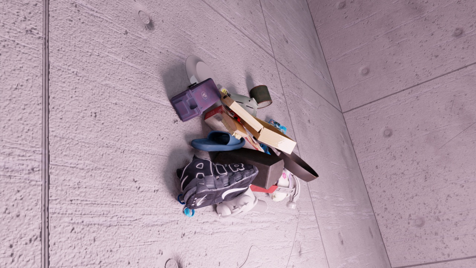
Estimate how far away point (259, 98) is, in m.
1.49
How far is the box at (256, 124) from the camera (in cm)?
114.3
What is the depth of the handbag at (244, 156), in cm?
114.0
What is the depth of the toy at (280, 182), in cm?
137.8
